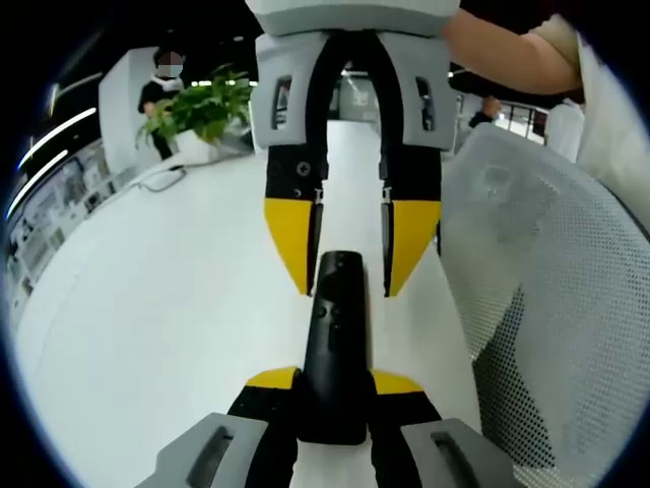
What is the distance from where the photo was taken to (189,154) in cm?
57.2

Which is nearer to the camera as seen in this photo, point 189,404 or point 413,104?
point 413,104

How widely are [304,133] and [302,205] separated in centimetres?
3.1

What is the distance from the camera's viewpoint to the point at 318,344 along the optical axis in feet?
0.449

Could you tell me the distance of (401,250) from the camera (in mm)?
96

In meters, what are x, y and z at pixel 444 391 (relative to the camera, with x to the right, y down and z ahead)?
(0.077, 0.094, 0.116)

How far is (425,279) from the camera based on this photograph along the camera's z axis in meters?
0.198

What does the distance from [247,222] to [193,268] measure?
101mm

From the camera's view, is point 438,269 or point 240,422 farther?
point 438,269

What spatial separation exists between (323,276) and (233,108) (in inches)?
26.98

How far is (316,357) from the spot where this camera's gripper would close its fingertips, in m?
0.017

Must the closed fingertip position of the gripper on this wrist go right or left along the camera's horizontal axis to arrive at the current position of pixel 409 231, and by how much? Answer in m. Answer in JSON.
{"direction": "right", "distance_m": 0.036}

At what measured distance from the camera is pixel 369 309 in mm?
174

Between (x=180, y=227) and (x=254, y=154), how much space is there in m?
0.392

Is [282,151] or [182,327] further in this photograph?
[182,327]

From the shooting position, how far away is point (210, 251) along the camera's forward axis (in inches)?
9.23

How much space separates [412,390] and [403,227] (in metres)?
0.074

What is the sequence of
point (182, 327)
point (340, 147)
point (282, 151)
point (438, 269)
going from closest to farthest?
point (282, 151) → point (182, 327) → point (438, 269) → point (340, 147)

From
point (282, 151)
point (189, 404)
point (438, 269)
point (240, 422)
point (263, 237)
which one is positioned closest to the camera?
point (240, 422)

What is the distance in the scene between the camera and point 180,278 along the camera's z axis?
0.202 m

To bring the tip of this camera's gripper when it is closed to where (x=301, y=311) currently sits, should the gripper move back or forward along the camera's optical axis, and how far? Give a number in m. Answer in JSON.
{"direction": "forward", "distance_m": 0.052}

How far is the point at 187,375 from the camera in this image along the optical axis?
125 mm

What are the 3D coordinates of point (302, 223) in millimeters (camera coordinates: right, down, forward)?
(-14, -15, 92)

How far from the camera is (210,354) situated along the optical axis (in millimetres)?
143

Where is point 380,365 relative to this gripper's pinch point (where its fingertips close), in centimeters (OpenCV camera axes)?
(3.5, 2.5, 1.3)

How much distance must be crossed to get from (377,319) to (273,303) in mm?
90

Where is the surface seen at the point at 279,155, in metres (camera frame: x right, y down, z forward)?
(-0.024, -0.044, 0.082)
